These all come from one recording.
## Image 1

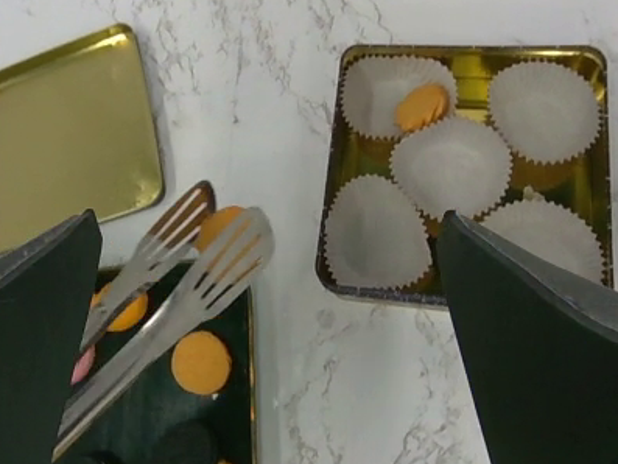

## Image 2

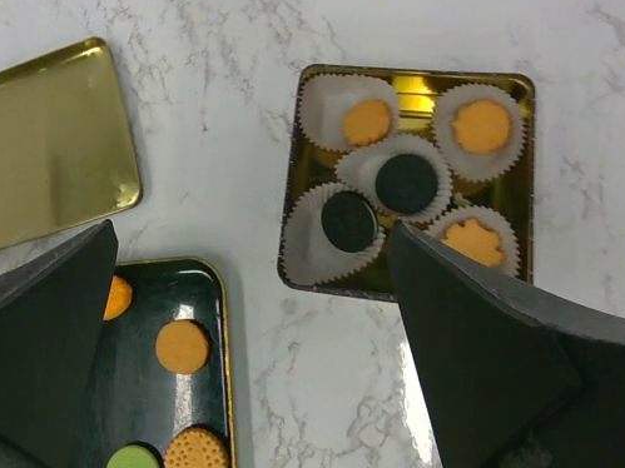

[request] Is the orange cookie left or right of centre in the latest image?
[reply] left
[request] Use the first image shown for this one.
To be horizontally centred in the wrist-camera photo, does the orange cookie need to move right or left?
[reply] right
